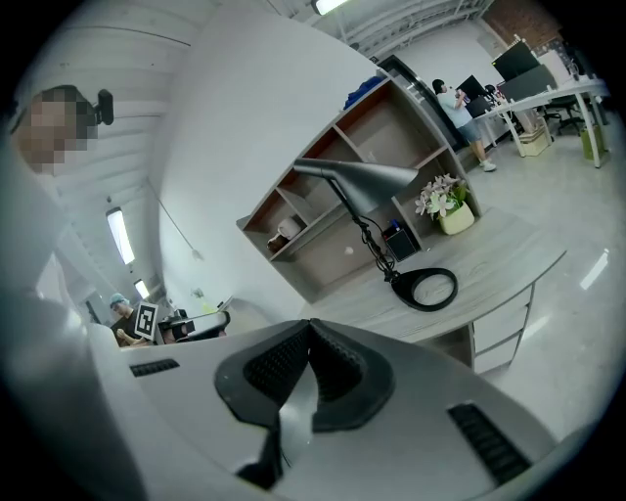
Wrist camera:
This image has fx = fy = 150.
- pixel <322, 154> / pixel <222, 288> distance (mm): 1361
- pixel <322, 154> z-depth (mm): 568
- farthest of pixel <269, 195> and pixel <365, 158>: pixel <269, 195>
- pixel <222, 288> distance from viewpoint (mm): 1245
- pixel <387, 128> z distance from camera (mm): 445
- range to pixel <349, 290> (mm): 665
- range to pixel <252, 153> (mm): 654
